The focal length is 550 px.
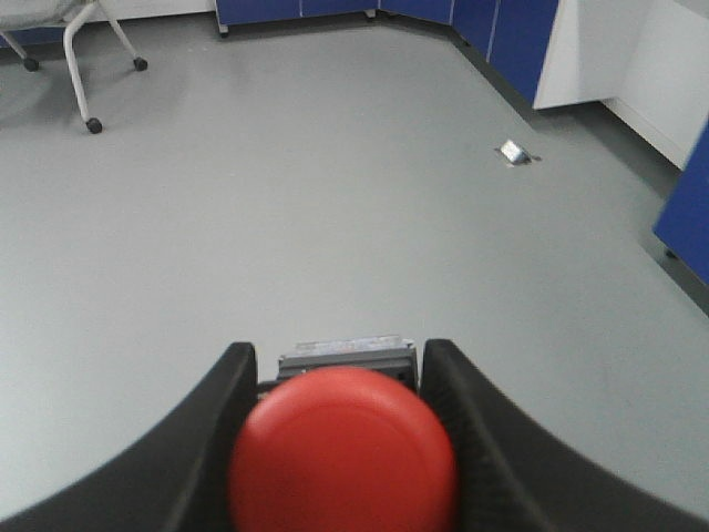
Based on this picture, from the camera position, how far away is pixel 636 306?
4.650 feet

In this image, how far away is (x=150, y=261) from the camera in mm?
1540

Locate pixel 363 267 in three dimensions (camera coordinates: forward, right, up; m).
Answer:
(1.519, 0.060, -0.072)

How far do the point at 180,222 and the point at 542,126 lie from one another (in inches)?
53.03

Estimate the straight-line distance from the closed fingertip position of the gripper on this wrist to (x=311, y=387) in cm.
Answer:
4.2

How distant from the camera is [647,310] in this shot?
4.619 ft

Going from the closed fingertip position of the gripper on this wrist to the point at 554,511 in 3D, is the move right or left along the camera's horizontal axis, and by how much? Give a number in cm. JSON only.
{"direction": "right", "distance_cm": 2.2}

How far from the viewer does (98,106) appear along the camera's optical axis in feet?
7.173

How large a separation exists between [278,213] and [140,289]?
46.2 centimetres

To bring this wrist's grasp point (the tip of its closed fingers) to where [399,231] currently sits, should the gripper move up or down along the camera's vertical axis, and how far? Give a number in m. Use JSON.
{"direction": "up", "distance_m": 0.062}

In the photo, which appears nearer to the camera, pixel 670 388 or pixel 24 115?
pixel 670 388

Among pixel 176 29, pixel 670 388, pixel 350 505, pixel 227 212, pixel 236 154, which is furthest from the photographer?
pixel 176 29

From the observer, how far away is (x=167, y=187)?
178.9 cm

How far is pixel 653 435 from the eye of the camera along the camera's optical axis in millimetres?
1162

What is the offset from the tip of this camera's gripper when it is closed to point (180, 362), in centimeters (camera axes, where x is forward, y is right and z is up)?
(116.8, -38.1, -25.4)

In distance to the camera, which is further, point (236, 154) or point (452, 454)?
point (236, 154)

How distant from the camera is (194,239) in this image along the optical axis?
1602 mm

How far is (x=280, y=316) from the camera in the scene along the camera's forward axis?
138.9cm

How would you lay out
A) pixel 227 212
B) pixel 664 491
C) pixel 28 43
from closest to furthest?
1. pixel 664 491
2. pixel 227 212
3. pixel 28 43

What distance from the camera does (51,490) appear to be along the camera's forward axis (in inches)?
42.63

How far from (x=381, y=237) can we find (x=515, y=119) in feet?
2.823

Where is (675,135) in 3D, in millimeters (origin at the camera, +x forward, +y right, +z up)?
(1842, 1107, 353)

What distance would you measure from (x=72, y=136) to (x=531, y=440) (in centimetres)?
222.9

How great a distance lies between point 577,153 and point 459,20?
0.955 metres

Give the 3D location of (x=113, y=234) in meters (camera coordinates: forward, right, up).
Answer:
(1.623, -0.674, 0.022)

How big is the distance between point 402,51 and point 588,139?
963mm

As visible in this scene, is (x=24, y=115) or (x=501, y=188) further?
(x=24, y=115)
